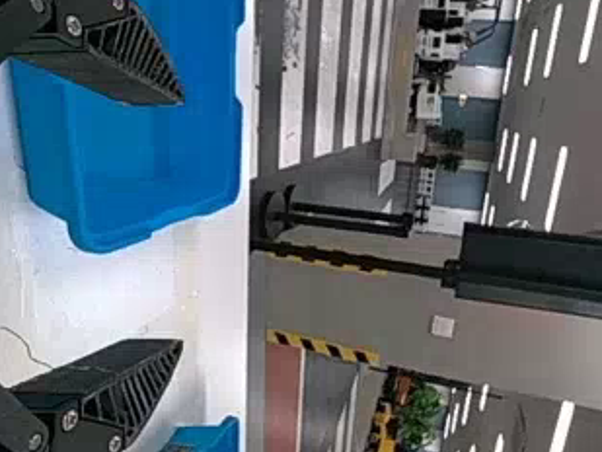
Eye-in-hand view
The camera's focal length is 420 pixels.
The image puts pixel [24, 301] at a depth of 0.36 meters.
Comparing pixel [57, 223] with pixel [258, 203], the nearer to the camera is pixel [57, 223].
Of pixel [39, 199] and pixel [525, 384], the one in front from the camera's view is pixel [39, 199].
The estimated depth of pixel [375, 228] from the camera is 2.52 meters.
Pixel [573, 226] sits 4.70 meters from the camera.
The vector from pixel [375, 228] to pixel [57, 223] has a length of 2.24 meters.
